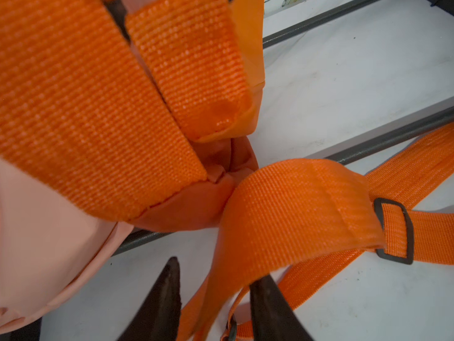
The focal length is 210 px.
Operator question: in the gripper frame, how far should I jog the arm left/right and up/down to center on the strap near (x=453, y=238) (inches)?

7.2 in right, 1.6 in down.

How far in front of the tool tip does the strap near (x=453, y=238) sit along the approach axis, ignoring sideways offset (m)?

0.051 m.

